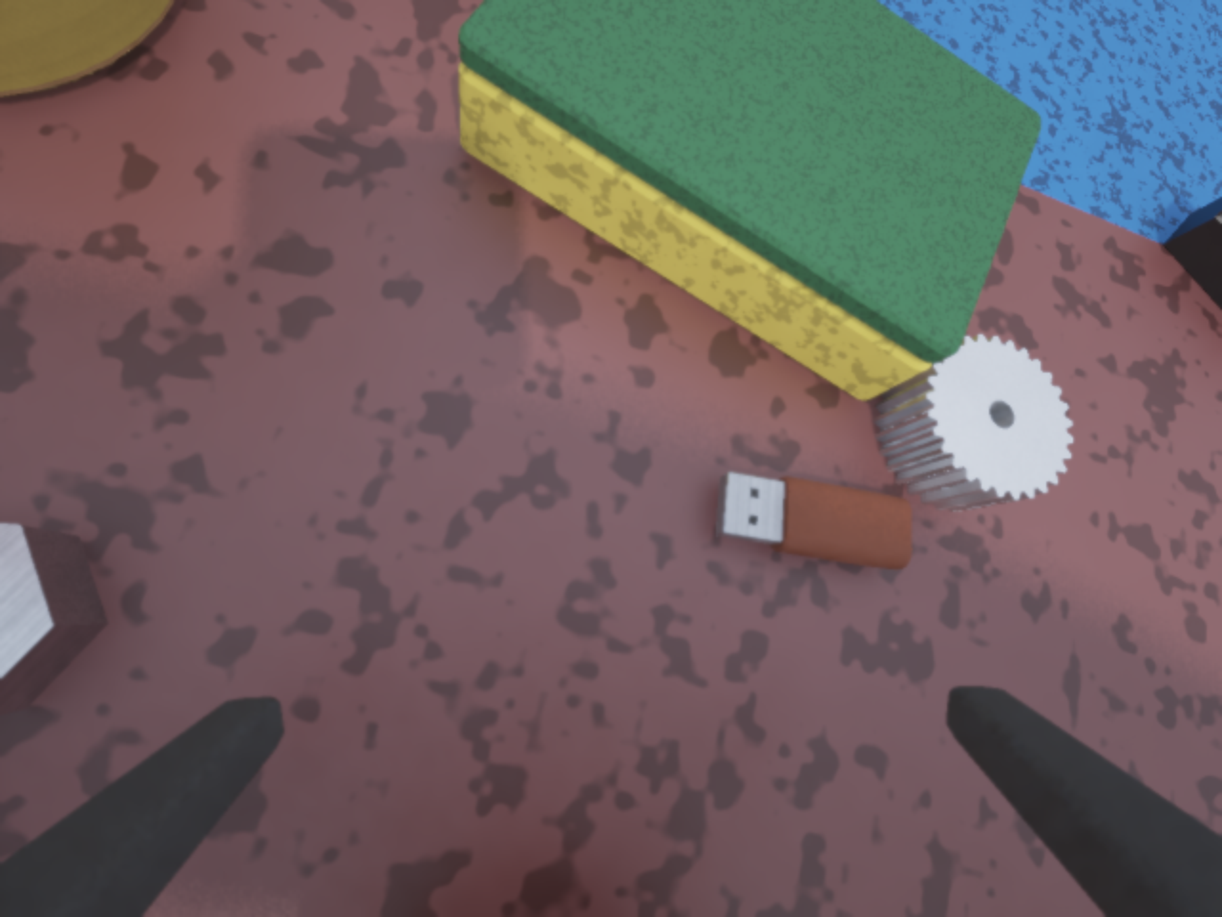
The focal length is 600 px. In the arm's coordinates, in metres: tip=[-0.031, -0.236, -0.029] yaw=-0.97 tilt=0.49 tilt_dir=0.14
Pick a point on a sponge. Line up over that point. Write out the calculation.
Sponge: at (762, 161)
Going straight down, the gripper lands at: (579, 687)
Offset right in the image ≈ 0.029 m
Offset up in the image ≈ 0.092 m
Image right, in the arm's axes = (cos(yaw), sin(yaw)) = (cos(-0.97), sin(-0.97)) = (0.565, -0.825)
Image up, in the arm's axes = (-sin(yaw), cos(yaw)) = (0.825, 0.565)
Move = offset right × image right + offset up × image up = 0.029 × (0.565, -0.825) + 0.092 × (0.825, 0.565) = (0.092, 0.028) m
Target = tip + move = (-0.031, -0.236) + (0.092, 0.028) = (0.061, -0.208) m
Distance to move = √(0.092² + 0.028²) = 0.096 m
Lined up already (within 0.02 m)? 0.096 ≥ 0.02, so no
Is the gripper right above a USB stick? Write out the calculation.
USB stick: at (816, 520)
Going straight down, the gripper lands at: (579, 687)
Offset right in the image ≈ 0.045 m
Offset up in the image ≈ 0.030 m
Image right, in the arm's axes = (cos(yaw), sin(yaw)) = (cos(-0.97), sin(-0.97)) = (0.565, -0.825)
Image up, in the arm's axes = (-sin(yaw), cos(yaw)) = (0.825, 0.565)
Move = offset right × image right + offset up × image up = 0.045 × (0.565, -0.825) + 0.030 × (0.825, 0.565) = (0.050, -0.020) m
Target = tip + move = (-0.031, -0.236) + (0.050, -0.020) = (0.019, -0.256) m
Distance to move = √(0.050² + (-0.020)²) = 0.054 m
Lined up (within 0.02 m)? 0.054 ≥ 0.02, so no
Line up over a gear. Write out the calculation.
Gear: at (961, 436)
Going straight down, the gripper lands at: (579, 687)
Offset right in the image ≈ 0.073 m
Offset up in the image ≈ 0.046 m
Image right, in the arm's axes = (cos(yaw), sin(yaw)) = (cos(-0.97), sin(-0.97)) = (0.565, -0.825)
Image up, in the arm's axes = (-sin(yaw), cos(yaw)) = (0.825, 0.565)
Move = offset right × image right + offset up × image up = 0.073 × (0.565, -0.825) + 0.046 × (0.825, 0.565) = (0.079, -0.034) m
Target = tip + move = (-0.031, -0.236) + (0.079, -0.034) = (0.048, -0.270) m
Distance to move = √(0.079² + (-0.034)²) = 0.086 m
Lined up already (within 0.02 m)? 0.086 ≥ 0.02, so no
